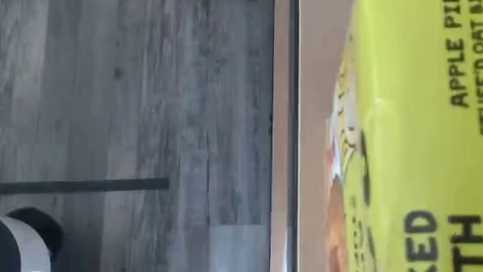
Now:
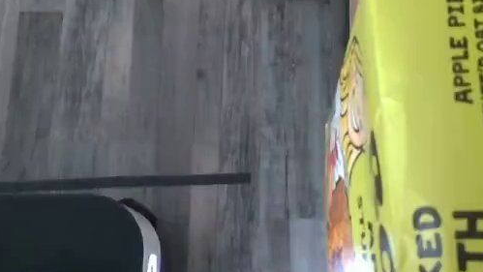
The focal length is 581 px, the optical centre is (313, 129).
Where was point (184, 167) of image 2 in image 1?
[98, 172]
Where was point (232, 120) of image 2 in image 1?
[152, 122]
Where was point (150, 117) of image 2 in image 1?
[63, 119]
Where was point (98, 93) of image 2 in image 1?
[7, 93]
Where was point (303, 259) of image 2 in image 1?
[223, 268]
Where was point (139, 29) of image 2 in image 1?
[54, 25]
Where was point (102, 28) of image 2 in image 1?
[13, 24]
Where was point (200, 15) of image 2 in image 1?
[120, 10]
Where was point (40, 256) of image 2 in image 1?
out of view
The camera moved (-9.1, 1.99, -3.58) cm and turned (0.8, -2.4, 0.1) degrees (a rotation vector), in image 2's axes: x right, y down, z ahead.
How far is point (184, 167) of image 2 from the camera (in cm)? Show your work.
Same point in image 1: (98, 172)
Lens distortion: small
With the camera's turn undone = (98, 172) rotated by (-0.8, 2.4, -0.1) degrees = (125, 180)
Shift in x = 125 - 184 = -59 px
Pixels from centre = 125 - 313 = -188 px
Depth = (focal length * move right - pixels from centre * move ahead) / shift = (581 * (-9.1) - (-188) * (-3.58)) / (-59) = (-5287.1 - 673.04) / (-59) = -5960.14 / (-59) = 101.0 cm
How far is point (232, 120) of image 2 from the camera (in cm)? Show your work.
Same point in image 1: (152, 122)
Lens distortion: small
With the camera's turn undone = (152, 122) rotated by (-0.8, 2.4, -0.1) degrees = (178, 130)
Shift in x = 178 - 232 = -54 px
Pixels from centre = 178 - 313 = -135 px
Depth = (focal length * move right - pixels from centre * move ahead) / shift = (581 * (-9.1) - (-135) * (-3.58)) / (-54) = (-5287.1 - 483.3) / (-54) = -5770.4 / (-54) = 106.9 cm
